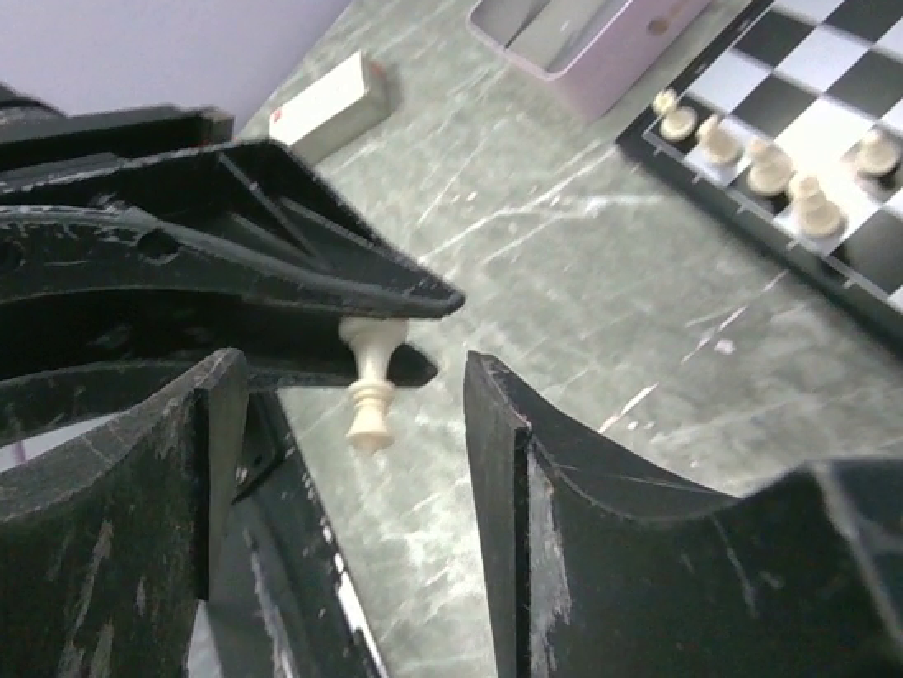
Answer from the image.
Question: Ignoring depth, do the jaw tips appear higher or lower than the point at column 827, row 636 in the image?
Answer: Higher.

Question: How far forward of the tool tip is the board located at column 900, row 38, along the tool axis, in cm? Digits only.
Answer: 23.0

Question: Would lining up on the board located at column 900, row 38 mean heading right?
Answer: Yep.

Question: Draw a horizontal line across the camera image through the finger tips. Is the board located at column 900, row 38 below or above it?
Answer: Above.

